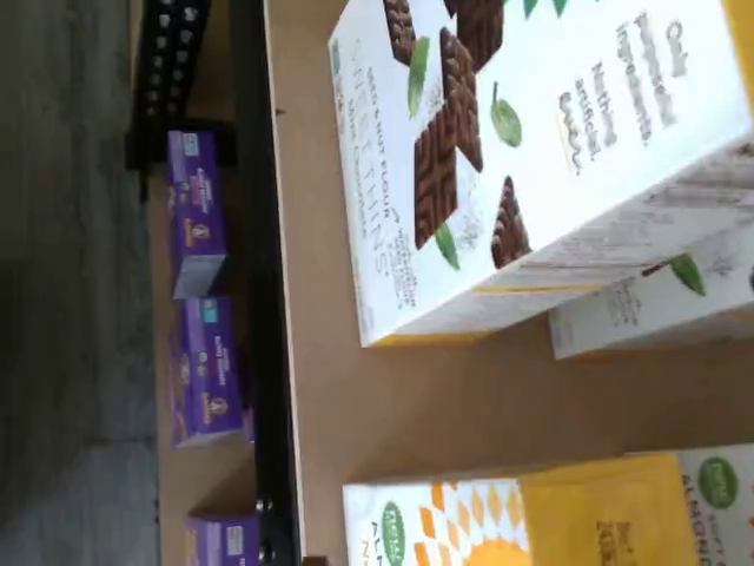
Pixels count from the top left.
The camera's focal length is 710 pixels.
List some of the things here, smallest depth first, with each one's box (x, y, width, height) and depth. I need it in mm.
- yellow and white box: [344, 455, 353, 111]; 159 mm
- yellow and white box: [329, 0, 425, 345]; 185 mm
- yellow and white box: [549, 226, 205, 134]; 243 mm
- yellow and white box: [677, 445, 77, 121]; 281 mm
- purple box: [185, 515, 75, 51]; 677 mm
- purple box: [170, 297, 74, 150]; 708 mm
- purple box: [167, 131, 59, 167]; 743 mm

